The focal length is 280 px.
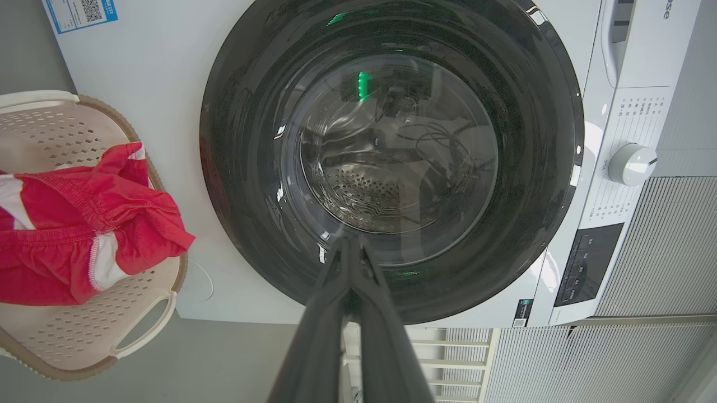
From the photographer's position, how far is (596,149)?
1.038 ft

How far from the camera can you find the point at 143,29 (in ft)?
1.04

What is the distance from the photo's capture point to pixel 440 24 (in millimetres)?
265

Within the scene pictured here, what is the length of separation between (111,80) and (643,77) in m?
0.65

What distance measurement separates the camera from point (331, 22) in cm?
27.1

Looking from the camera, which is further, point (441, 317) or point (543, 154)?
point (441, 317)

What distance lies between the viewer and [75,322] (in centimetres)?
31.5

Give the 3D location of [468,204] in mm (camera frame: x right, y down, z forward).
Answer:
(148, 11, 367)

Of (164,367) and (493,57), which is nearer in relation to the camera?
(493,57)

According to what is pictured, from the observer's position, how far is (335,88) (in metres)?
0.34

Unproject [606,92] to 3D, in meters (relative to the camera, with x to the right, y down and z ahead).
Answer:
(0.275, -0.116, 0.291)

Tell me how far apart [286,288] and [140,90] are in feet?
1.09

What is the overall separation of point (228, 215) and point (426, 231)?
0.908 ft

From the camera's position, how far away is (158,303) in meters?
0.37

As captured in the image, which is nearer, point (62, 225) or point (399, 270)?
point (62, 225)

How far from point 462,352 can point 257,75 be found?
1756 millimetres

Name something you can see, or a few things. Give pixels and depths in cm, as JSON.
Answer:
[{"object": "clothes", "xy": [78, 235], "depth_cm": 27.1}, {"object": "door", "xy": [392, 157], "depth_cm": 37.8}, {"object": "basket", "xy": [66, 336], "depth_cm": 29.7}]

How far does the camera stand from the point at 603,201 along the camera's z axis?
34.1 cm
